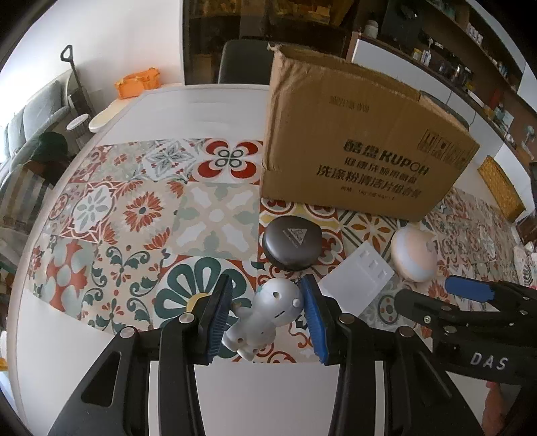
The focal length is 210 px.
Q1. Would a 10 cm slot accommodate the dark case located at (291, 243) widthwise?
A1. yes

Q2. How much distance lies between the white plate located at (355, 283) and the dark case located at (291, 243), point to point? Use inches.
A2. About 2.8 in, straight-line.

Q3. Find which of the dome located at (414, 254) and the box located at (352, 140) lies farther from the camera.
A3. The dome is further away.

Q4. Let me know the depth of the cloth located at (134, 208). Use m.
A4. I'd say 0.211 m.

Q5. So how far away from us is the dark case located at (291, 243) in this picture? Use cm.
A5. Estimated at 17.5 cm.

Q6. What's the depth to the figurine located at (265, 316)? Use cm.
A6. The camera is 10.0 cm from the figurine located at (265, 316).

